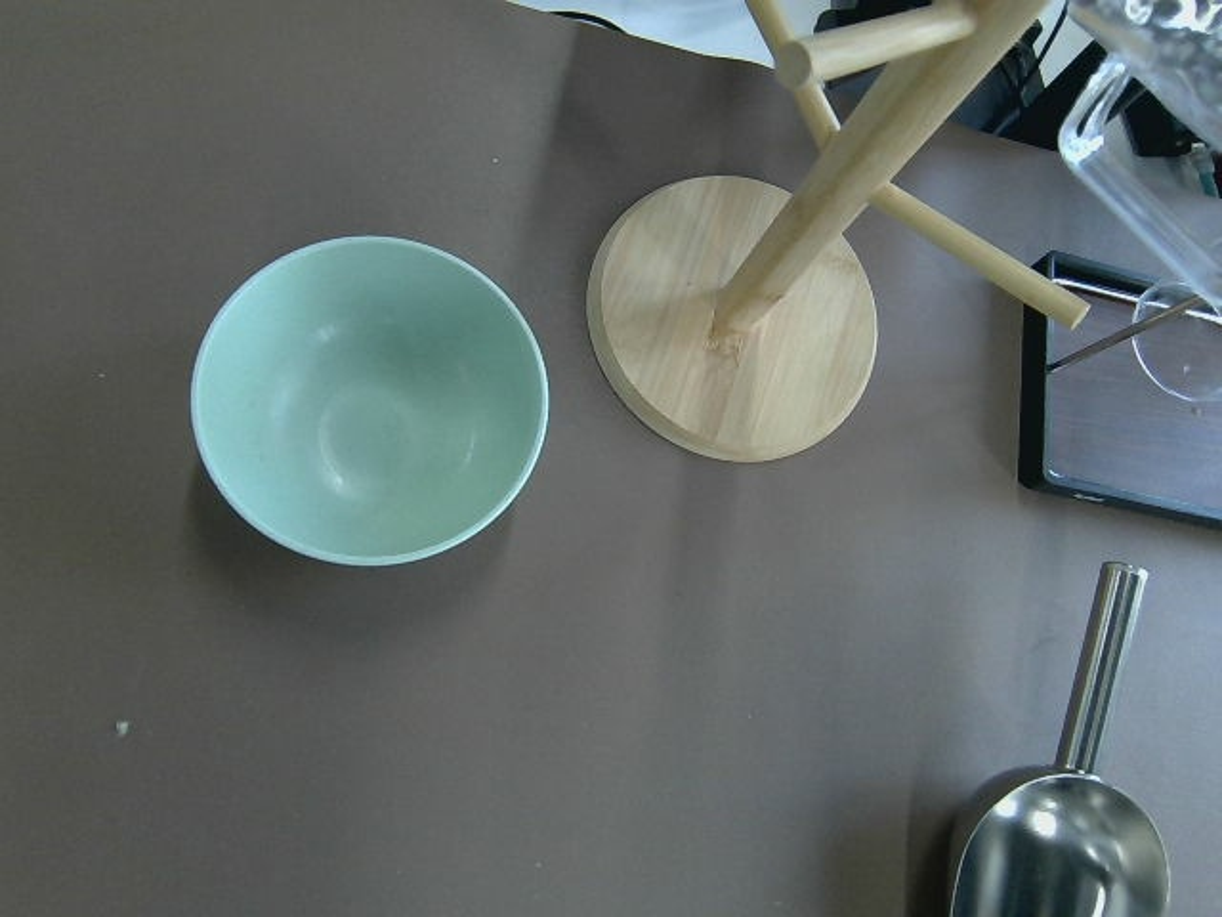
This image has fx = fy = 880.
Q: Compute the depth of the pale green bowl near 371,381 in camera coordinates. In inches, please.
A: 15.3 inches
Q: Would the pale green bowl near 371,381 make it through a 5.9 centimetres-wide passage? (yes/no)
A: no
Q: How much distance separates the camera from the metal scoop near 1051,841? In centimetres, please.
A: 38.7 centimetres
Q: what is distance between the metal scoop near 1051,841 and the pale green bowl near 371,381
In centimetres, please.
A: 36.1 centimetres
